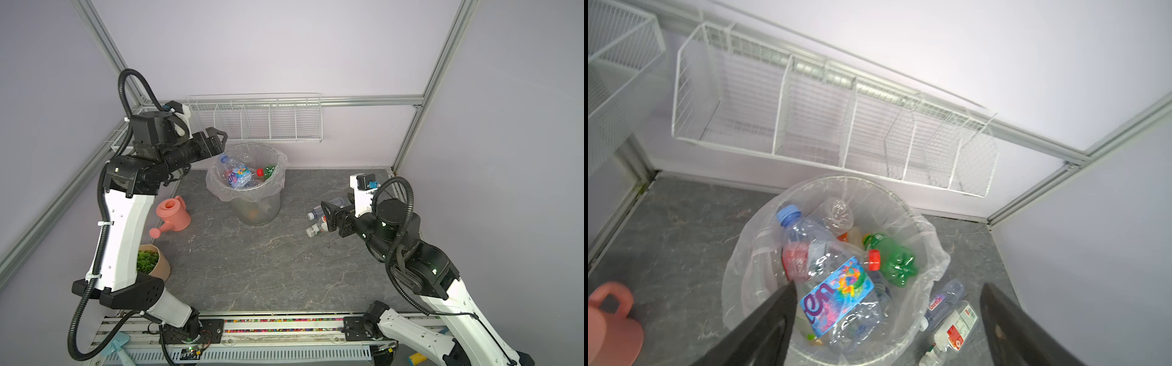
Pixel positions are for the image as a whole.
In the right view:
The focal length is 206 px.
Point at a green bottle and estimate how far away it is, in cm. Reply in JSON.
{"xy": [891, 259], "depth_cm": 34.4}
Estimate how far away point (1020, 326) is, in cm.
6.8
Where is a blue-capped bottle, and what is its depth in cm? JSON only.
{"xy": [838, 294], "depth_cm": 26.0}
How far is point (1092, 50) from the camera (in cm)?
41.2
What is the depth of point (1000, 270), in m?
0.773
